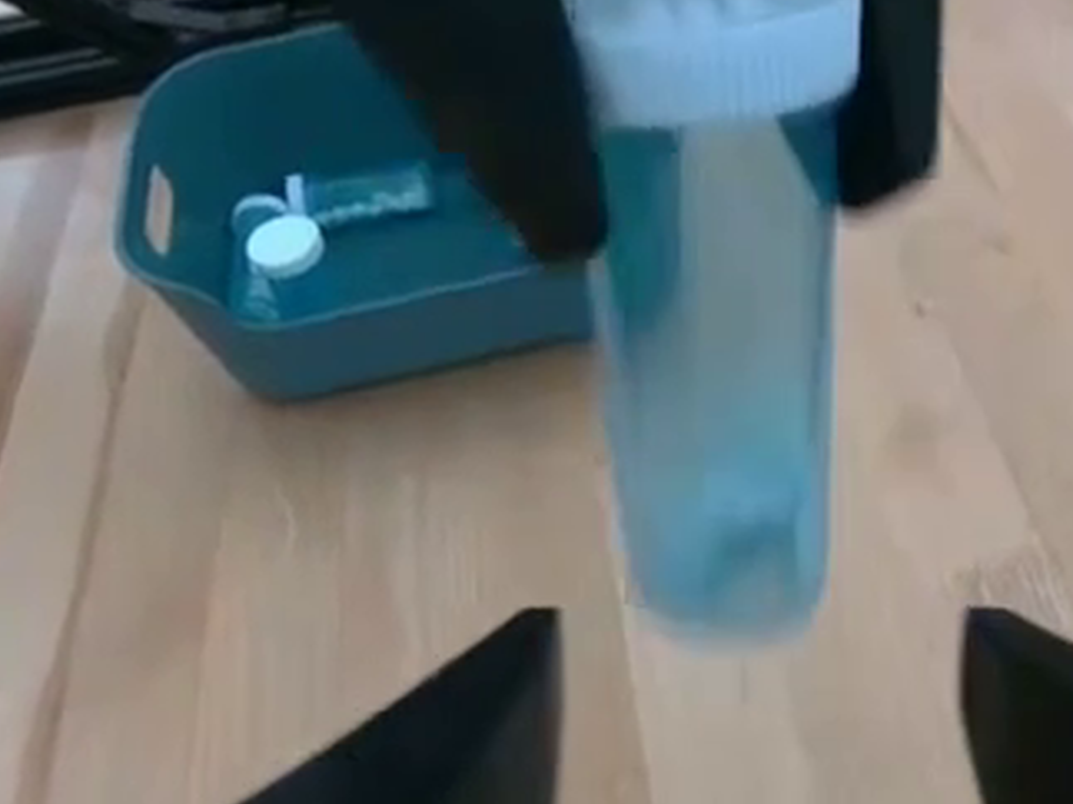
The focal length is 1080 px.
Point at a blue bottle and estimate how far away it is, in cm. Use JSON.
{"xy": [712, 31], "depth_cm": 7.2}
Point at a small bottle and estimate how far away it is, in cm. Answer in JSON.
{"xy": [277, 247], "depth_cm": 38.5}
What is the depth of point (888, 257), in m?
0.440
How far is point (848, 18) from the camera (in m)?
0.078
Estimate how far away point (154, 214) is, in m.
0.406
